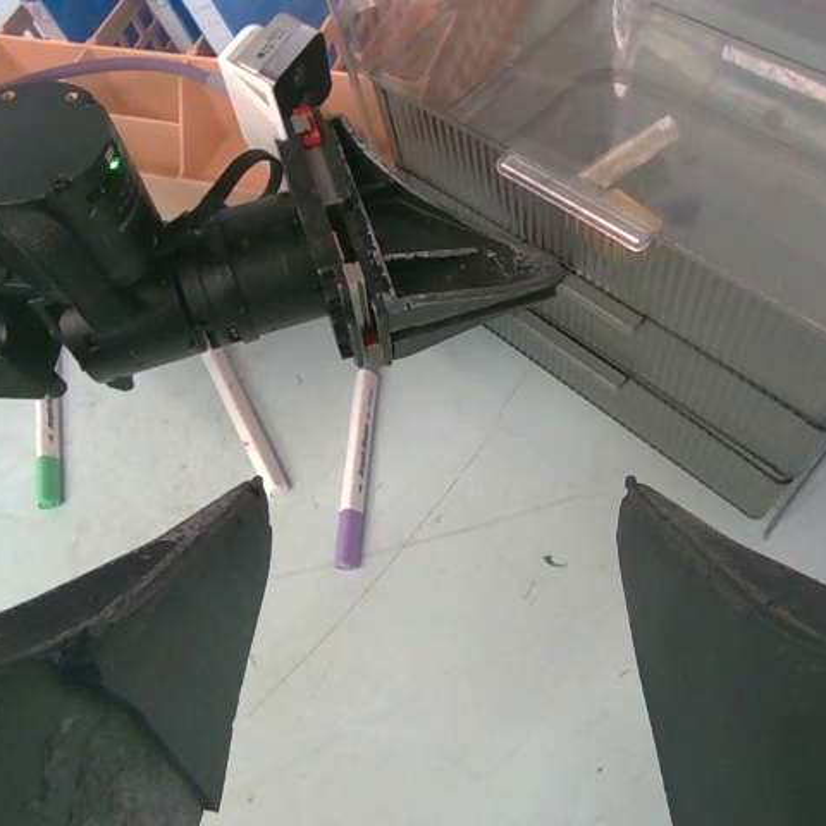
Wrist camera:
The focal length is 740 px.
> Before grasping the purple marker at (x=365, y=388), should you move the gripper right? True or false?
False.
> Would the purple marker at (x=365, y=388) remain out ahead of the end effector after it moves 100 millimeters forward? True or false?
True.
